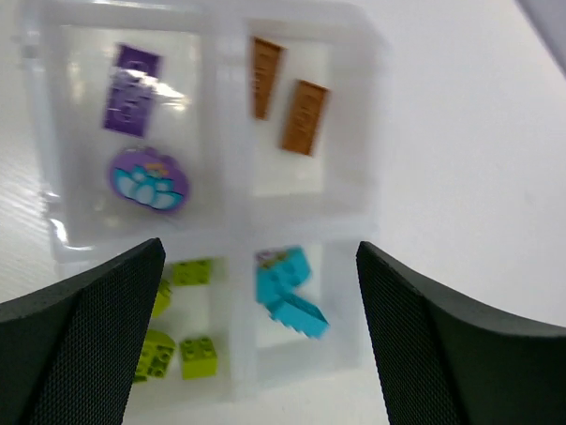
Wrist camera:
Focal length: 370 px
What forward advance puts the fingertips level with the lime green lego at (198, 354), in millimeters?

25 millimeters.

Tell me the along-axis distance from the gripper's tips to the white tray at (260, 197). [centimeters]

15 centimeters.

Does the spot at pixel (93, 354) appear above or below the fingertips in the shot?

Below.

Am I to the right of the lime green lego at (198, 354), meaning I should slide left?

Yes.

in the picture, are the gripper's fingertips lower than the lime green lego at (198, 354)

No.

